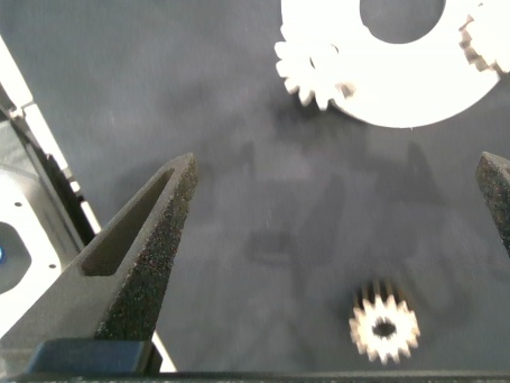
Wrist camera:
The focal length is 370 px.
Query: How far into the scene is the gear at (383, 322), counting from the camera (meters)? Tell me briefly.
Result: From where the picture was taken, the gear at (383, 322) is about 0.23 m away.
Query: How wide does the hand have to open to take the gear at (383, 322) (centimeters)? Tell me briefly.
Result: The gear at (383, 322) is approximately 4 cm in width.
